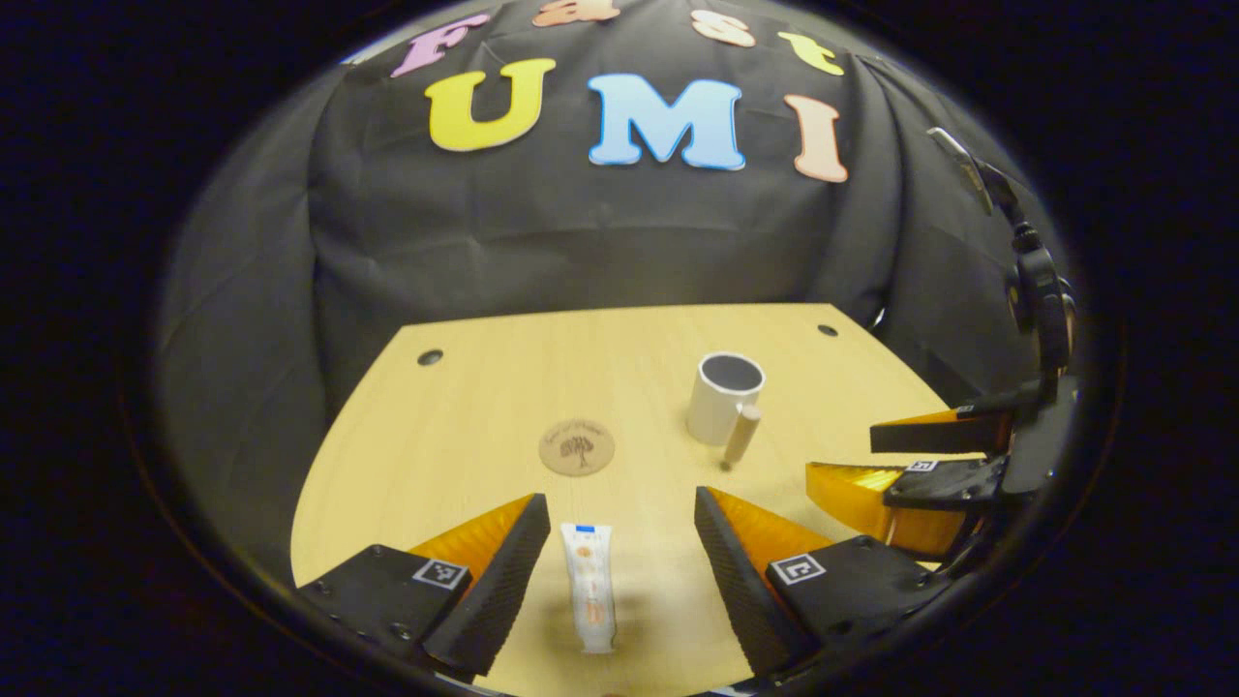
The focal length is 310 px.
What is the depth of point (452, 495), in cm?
33.0
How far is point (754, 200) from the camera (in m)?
0.743
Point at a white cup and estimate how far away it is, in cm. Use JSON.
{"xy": [725, 399], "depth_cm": 34.5}
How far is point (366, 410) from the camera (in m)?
0.443
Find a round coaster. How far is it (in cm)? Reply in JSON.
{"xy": [577, 447], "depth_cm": 41.7}
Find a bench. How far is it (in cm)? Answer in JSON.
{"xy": [465, 407], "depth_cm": 48.1}
